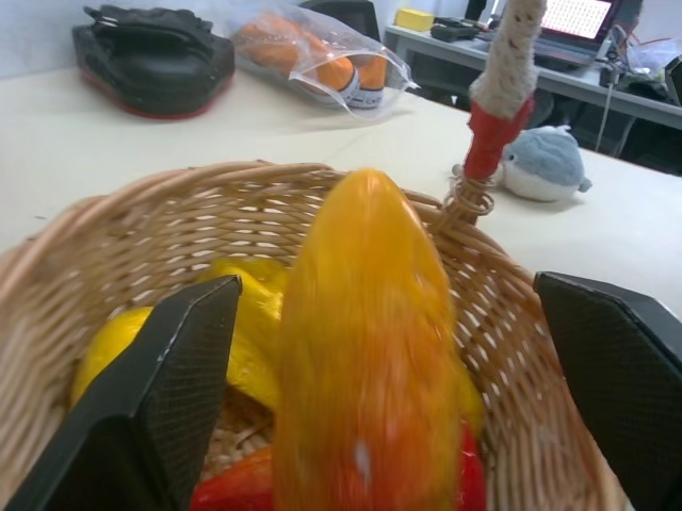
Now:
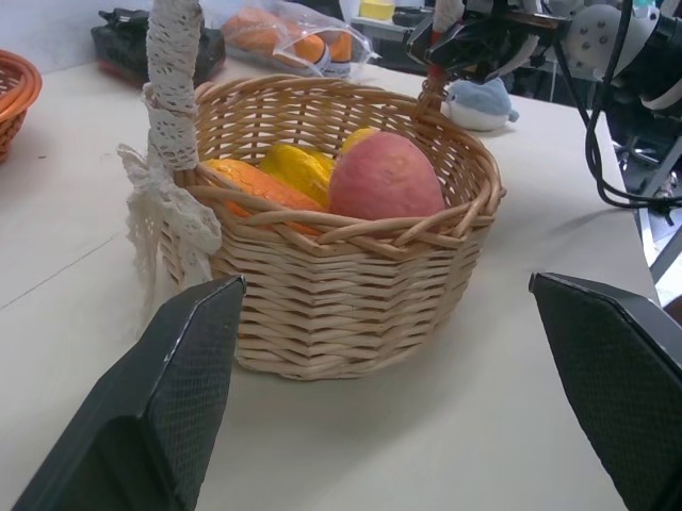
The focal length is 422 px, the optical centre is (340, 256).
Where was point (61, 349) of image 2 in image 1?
out of view
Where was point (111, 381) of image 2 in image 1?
on the gripper
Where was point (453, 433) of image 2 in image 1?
out of view
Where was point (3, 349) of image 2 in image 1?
out of view
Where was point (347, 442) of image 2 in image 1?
out of view
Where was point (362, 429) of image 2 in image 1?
out of view
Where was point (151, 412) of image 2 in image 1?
on the gripper
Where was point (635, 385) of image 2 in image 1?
on the gripper
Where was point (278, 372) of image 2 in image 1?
out of view
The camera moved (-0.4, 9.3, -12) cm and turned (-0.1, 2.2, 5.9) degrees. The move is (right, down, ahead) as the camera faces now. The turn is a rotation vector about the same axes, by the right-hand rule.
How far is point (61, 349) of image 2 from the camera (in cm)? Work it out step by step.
In image 1: out of view, so can't triangulate
Depth ≈ 22.7 cm
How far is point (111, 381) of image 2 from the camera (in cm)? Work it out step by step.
In image 1: it moves with the camera, so can't triangulate
Depth ≈ 6.0 cm
